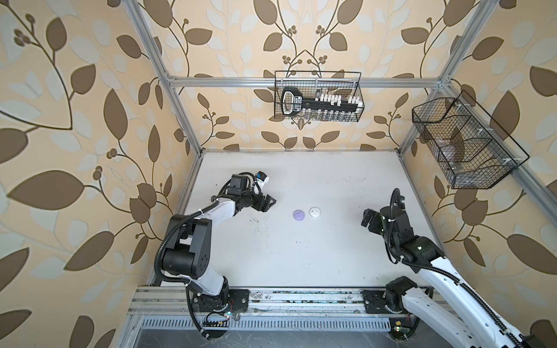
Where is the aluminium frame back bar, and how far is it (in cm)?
(171, 81), 93.2 cm
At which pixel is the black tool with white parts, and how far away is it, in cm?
(293, 101), 84.7 cm
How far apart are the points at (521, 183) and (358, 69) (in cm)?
66.2
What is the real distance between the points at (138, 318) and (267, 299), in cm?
43.7
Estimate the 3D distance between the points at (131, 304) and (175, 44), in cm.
97.8
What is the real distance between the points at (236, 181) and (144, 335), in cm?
58.3
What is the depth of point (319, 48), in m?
0.84
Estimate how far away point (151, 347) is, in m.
0.68
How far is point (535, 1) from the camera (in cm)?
64.7
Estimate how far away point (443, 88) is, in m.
0.92
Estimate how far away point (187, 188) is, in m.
1.12
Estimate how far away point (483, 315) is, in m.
0.43
